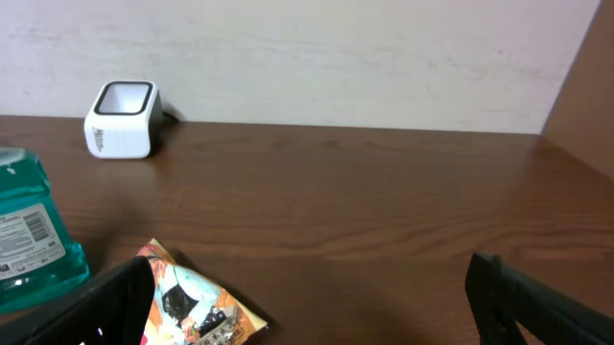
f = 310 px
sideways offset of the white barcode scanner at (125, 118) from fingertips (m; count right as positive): -0.260
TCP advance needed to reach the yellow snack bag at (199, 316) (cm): 8.0
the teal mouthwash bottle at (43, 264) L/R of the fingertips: left
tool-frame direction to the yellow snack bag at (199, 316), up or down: down
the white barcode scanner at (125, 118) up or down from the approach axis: down
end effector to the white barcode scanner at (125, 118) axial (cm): 36.2
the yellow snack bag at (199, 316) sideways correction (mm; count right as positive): -73
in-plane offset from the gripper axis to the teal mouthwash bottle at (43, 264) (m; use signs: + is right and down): -0.207, 0.097
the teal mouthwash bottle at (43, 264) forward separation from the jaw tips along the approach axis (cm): 11.8
